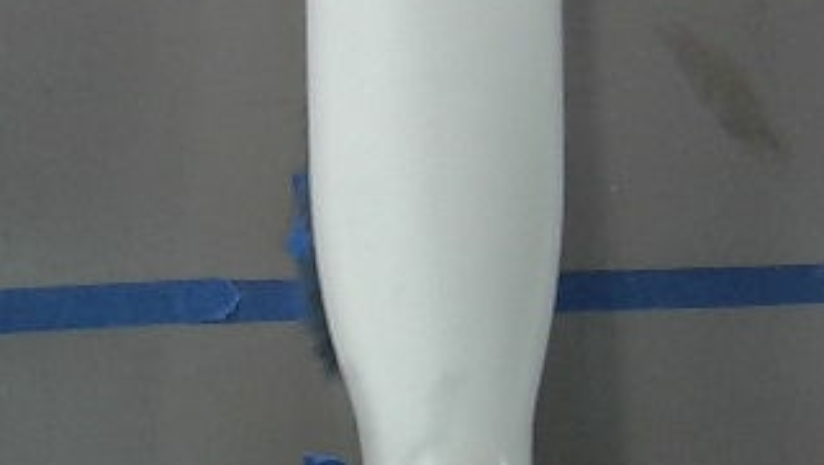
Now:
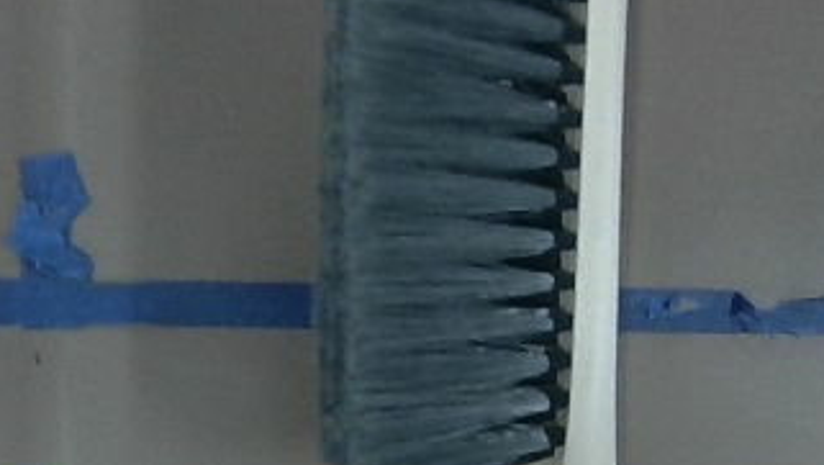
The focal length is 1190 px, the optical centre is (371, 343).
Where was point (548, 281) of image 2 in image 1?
moved
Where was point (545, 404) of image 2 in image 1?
moved
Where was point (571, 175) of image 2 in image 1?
moved
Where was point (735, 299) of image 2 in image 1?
out of view
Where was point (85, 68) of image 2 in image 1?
hidden
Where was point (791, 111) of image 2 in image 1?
out of view
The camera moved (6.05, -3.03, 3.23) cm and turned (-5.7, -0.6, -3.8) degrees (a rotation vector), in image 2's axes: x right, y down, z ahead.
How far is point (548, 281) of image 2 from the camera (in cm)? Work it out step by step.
Match in image 1: it moved, so can't triangulate
Estimated depth ≈ 25.4 cm
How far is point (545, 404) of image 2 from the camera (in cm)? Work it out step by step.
Match in image 1: it moved, so can't triangulate
Estimated depth ≈ 25.6 cm
